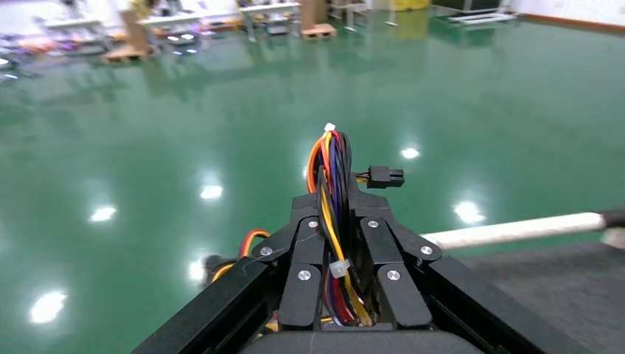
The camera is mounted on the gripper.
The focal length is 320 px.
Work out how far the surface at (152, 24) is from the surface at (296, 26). 300.6 centimetres
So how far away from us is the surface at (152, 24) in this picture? 613.4 centimetres
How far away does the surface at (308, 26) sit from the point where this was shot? 718.2 centimetres
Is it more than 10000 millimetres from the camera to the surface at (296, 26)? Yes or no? no
